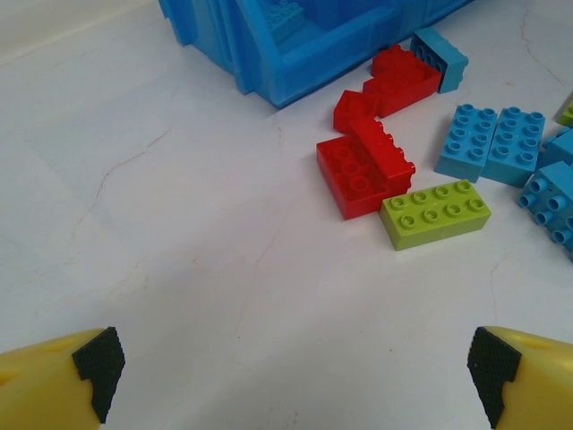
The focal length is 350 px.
depth from camera for the surface at (98, 155)
Measure in centimeters. No need to be exact.
Answer: 32 cm
For the surface at (218, 73) and the surface at (404, 212), which is farther from the camera?
Answer: The surface at (218, 73)
what depth is the surface at (415, 136) at
Measure in centimeters. No need to be exact.
Answer: 30 cm
what depth is the surface at (339, 180) at
Measure in centimeters. No need to be exact.
Answer: 25 cm
Distance of the surface at (260, 107) from camera < 80 cm? Answer yes or no.
Answer: Yes
